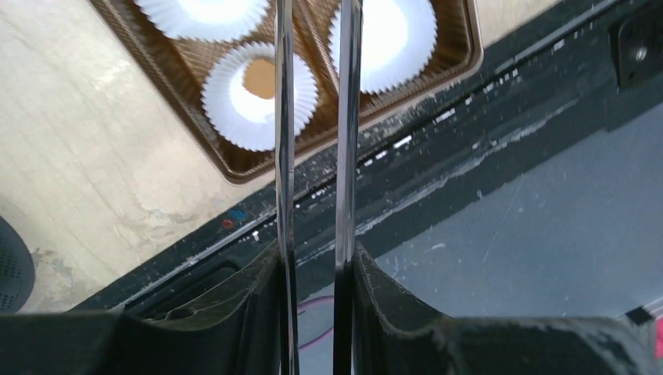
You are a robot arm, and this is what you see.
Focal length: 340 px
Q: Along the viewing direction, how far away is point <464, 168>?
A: Around 13.2 inches
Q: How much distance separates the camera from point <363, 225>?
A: Around 13.7 inches
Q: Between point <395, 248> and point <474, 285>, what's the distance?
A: Around 5.6 inches
